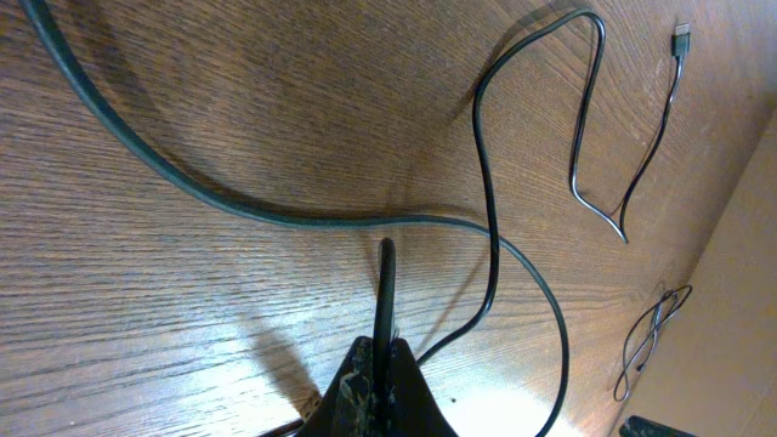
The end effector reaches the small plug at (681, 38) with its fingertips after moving 9 inches right, 3 inches up and 11 inches forward.
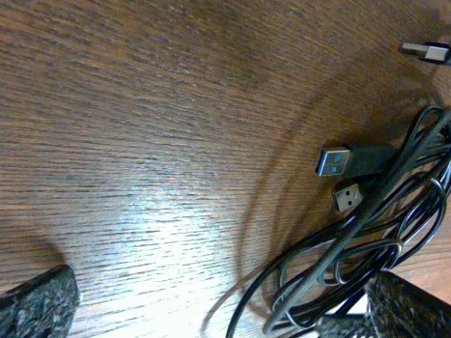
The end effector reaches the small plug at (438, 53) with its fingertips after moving 4 inches right, 2 inches up and 3 inches forward.
